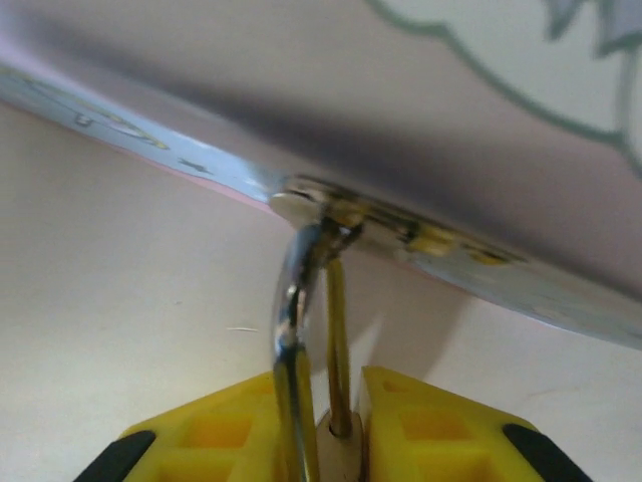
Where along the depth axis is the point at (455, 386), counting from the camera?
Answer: around 109 millimeters
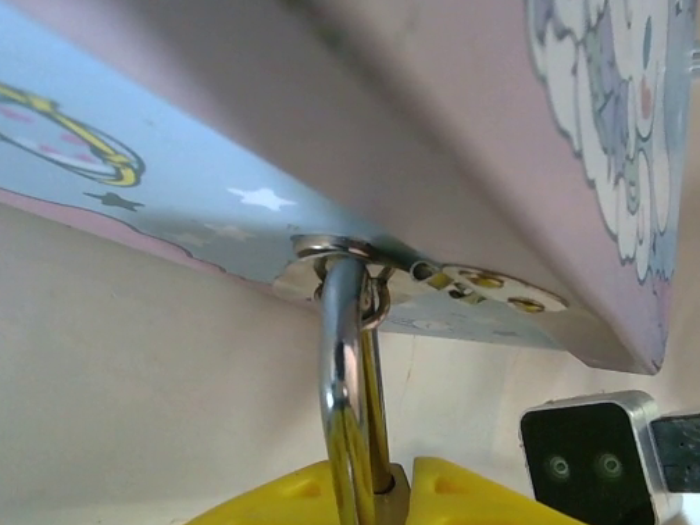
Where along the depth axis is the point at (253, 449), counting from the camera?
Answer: around 130 millimeters
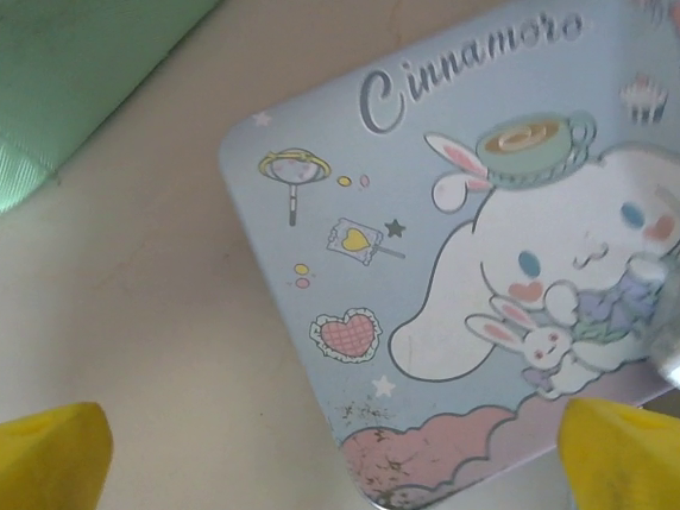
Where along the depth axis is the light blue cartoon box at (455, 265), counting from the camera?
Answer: around 140 millimeters
